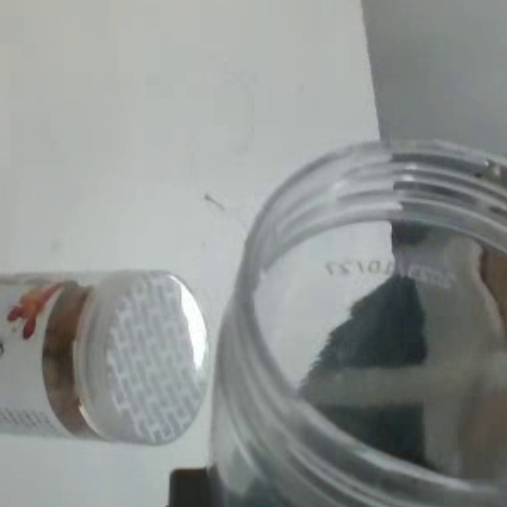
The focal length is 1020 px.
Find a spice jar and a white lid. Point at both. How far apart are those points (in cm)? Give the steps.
Spice jar: pixel (55, 353), depth ≈ 35.9 cm
White lid: pixel (141, 345), depth ≈ 36.3 cm
Gap across the image ≈ 3.0 cm
Depth gap = 36.3 − 35.9 = 0.4 cm
Total distance = √(gap across the image² + depth gap²) = √(3.0² + 0.4²) = 3.0 cm
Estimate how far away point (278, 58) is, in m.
0.671
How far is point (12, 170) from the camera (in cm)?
47.2
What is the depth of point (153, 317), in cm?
36.8
